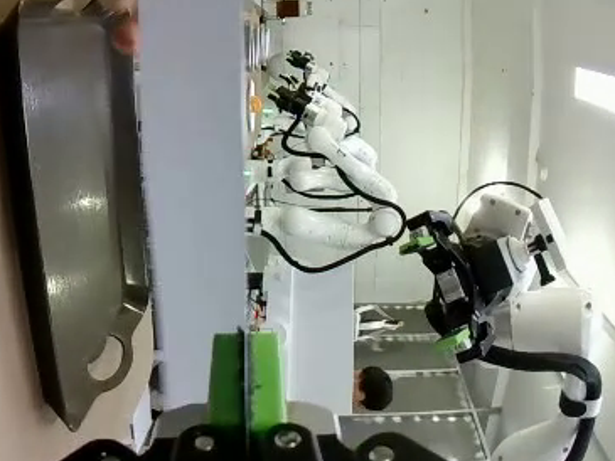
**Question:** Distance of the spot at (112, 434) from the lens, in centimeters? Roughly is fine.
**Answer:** About 71cm.

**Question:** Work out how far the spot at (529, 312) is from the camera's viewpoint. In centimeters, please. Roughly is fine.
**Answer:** About 66cm.

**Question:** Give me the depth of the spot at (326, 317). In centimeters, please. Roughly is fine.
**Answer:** About 237cm.

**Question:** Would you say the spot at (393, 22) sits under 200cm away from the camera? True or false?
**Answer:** False.

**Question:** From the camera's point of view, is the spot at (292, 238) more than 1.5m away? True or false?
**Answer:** True.

